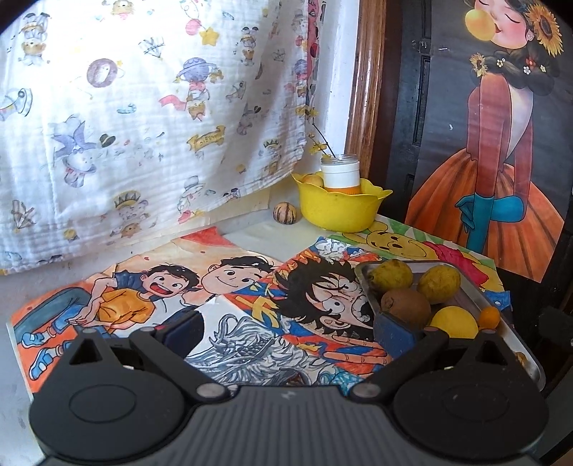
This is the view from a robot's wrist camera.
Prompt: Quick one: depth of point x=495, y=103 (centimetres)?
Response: 55.3 cm

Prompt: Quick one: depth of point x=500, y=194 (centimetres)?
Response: 64.4 cm

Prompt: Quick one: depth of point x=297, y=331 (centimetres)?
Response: 27.8 cm

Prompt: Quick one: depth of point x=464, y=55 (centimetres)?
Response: 54.1 cm

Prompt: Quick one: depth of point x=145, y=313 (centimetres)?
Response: 26.3 cm

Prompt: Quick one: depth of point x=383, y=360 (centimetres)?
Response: 24.7 cm

